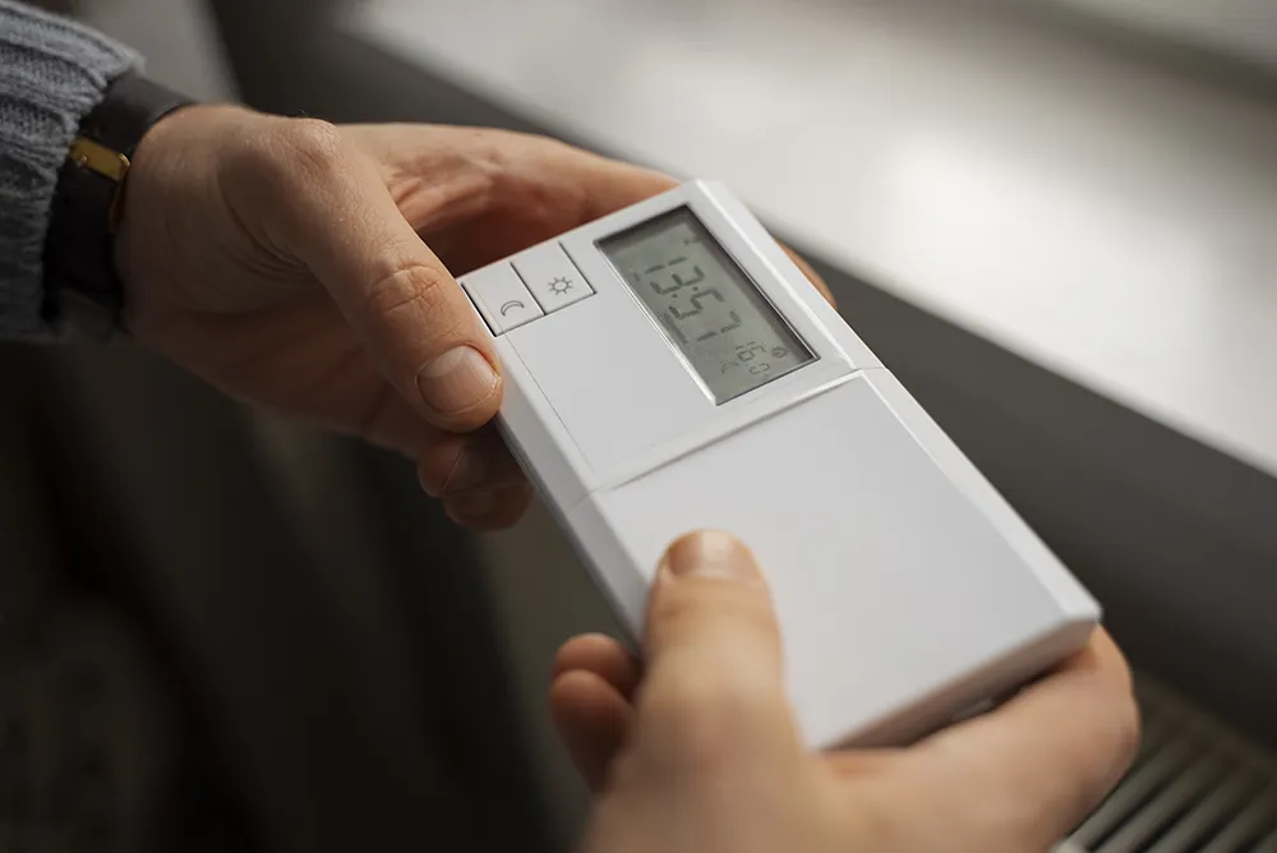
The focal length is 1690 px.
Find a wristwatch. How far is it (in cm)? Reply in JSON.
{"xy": [97, 204], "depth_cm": 41.1}
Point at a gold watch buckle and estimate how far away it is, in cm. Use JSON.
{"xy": [102, 167], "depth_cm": 41.0}
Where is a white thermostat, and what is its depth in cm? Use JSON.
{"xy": [768, 462], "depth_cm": 32.5}
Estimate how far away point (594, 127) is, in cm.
45.8
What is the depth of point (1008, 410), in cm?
40.5
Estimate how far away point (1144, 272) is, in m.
0.409
